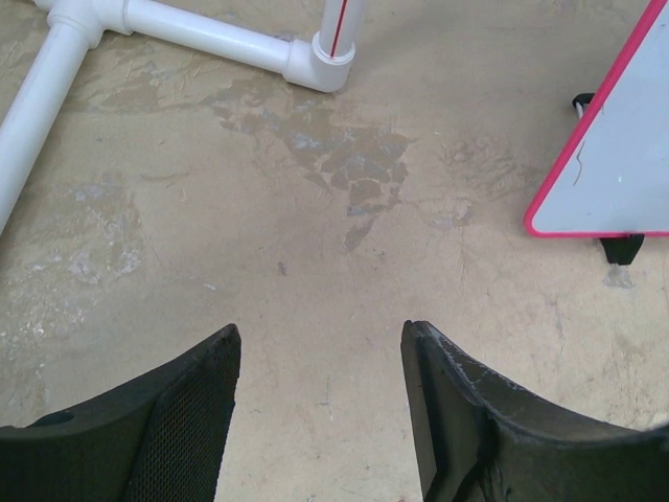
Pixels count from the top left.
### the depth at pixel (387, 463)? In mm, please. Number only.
316

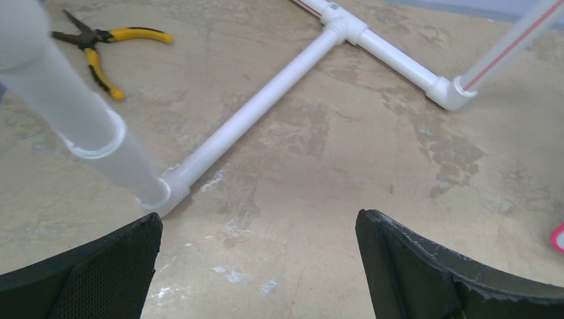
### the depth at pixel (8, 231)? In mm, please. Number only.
335

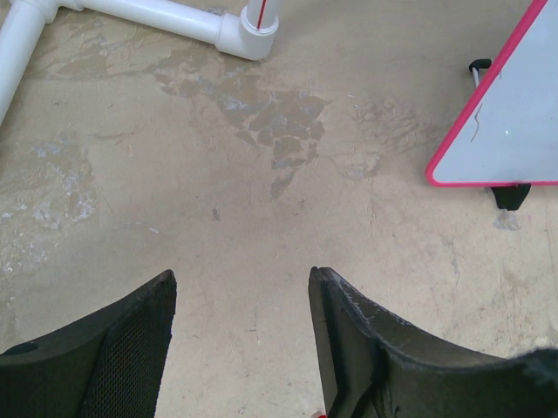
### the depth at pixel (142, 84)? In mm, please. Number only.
337

